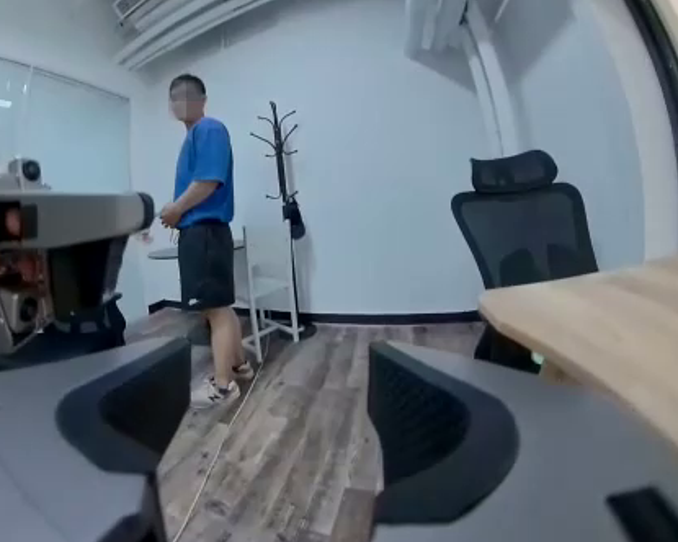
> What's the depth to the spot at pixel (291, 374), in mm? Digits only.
1413
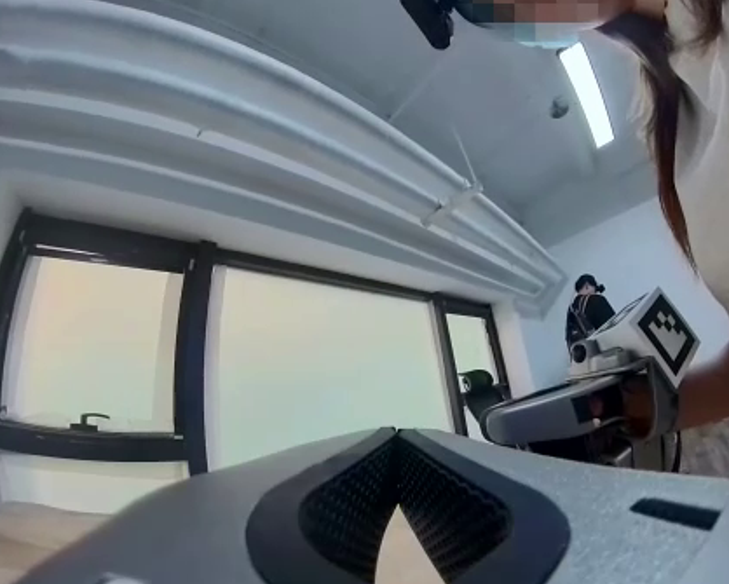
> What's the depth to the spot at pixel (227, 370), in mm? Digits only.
1153
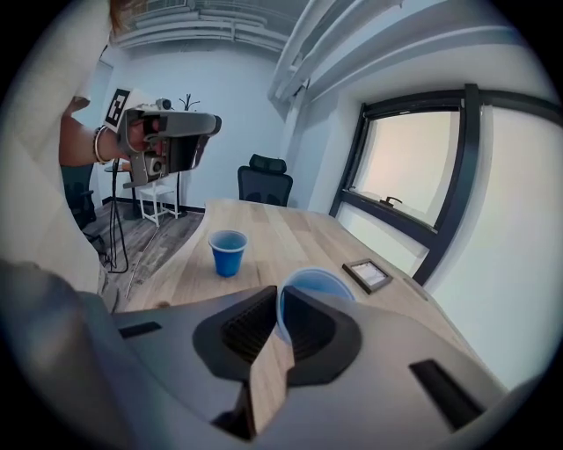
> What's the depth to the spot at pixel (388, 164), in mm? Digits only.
804
